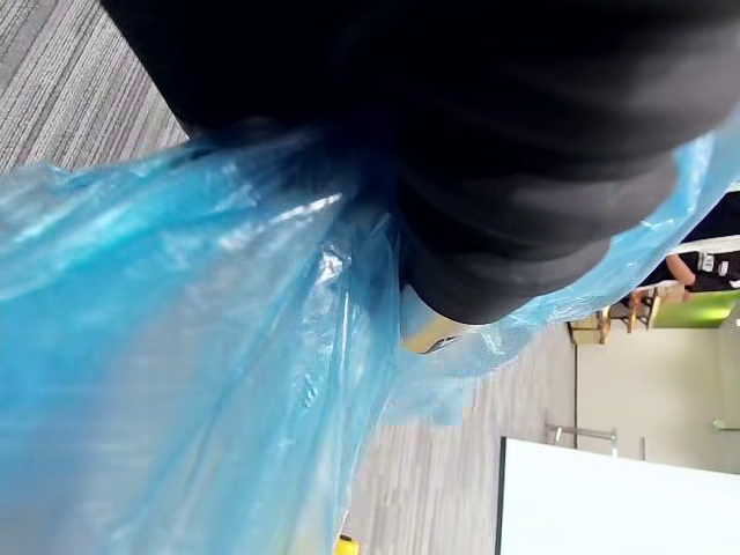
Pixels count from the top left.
Depth estimate for point (43, 88), please. Tell me briefly. Approximately 0.53 m.
how far apart point (121, 254) and point (128, 104)
Tell me briefly. I get 0.70 m.
Let me know the depth of point (68, 258). Tell me briefly. 0.11 m from the camera.
Less than 0.37 m between the lens and point (128, 104)? (Y/N) N
What distance separates point (7, 379) from the camera? Tell me briefly. Roughly 0.13 m.
